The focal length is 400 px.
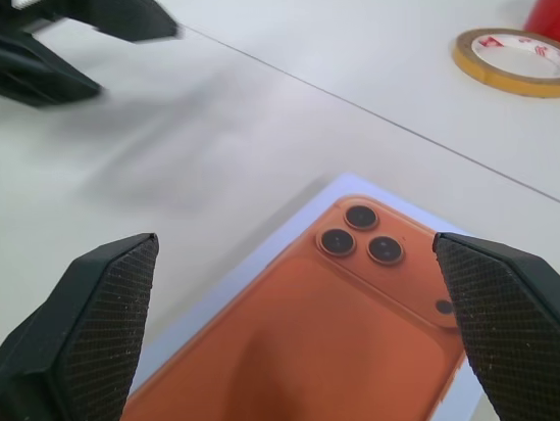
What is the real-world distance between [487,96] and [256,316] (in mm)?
272

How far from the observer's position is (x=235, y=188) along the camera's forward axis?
0.234 meters

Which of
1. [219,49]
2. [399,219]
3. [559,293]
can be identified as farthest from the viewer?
[219,49]

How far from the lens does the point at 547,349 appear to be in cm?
6.5

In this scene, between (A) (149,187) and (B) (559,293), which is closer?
(B) (559,293)

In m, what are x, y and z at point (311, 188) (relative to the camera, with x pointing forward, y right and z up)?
(0.236, 0.018, 0.013)

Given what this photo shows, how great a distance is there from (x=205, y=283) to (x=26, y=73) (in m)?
0.108

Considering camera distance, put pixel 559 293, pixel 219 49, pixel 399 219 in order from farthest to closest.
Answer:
1. pixel 219 49
2. pixel 399 219
3. pixel 559 293

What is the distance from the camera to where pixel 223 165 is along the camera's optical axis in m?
0.249

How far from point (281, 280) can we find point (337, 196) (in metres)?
0.071

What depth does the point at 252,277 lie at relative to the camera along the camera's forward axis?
18.5 centimetres

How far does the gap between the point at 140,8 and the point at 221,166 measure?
3.75 inches

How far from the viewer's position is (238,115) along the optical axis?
28.9 centimetres

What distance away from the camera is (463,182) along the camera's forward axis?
25.0cm

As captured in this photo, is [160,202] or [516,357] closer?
[516,357]

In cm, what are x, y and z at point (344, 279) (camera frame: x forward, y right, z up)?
(18.4, 2.9, -3.1)

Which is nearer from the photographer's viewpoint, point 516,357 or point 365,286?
point 516,357

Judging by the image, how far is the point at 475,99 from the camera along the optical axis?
321mm

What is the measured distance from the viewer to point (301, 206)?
0.738 ft

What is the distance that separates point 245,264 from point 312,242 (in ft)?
0.113

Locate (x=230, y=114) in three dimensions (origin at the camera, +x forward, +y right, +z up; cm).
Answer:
(29.0, -3.6, 6.9)

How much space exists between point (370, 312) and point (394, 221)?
2.26 inches

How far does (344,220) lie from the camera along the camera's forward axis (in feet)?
0.689
